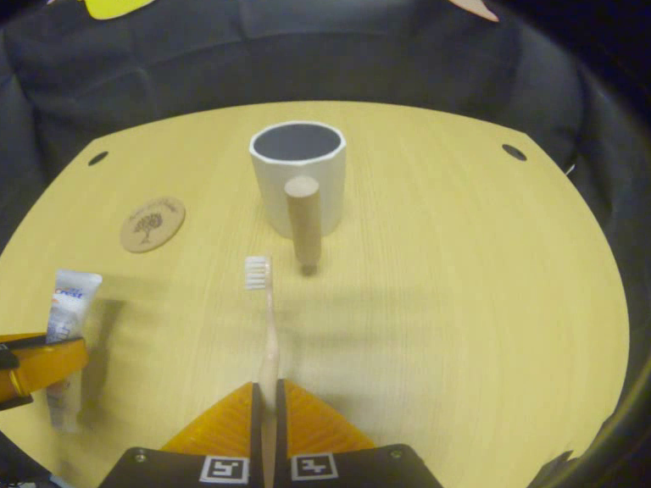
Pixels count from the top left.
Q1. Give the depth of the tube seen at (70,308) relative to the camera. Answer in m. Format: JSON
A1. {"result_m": 0.132}

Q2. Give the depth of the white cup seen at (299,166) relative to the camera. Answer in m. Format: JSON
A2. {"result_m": 0.187}

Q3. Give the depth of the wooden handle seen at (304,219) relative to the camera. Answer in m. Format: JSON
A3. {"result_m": 0.178}

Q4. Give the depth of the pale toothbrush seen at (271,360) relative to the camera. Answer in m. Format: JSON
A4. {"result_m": 0.141}

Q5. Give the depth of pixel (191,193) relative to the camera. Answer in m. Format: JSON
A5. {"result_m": 0.312}

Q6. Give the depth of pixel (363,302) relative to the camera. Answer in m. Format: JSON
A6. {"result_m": 0.219}

